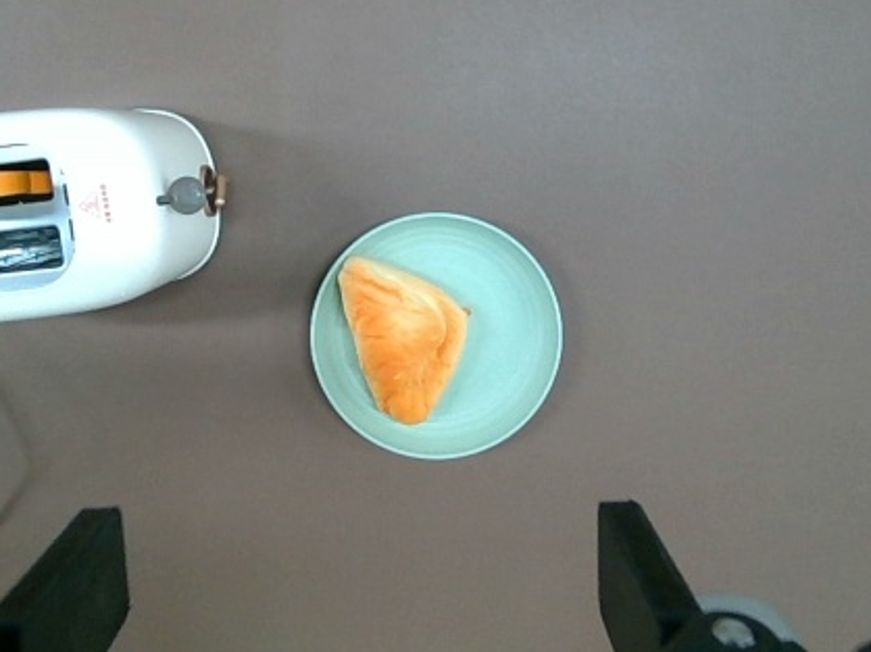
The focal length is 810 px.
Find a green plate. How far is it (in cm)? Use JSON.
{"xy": [526, 326], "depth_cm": 65.1}
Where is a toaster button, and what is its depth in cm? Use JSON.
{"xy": [188, 194], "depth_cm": 51.3}
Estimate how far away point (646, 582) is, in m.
0.11
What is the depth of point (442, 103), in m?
0.64
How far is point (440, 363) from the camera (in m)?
0.63
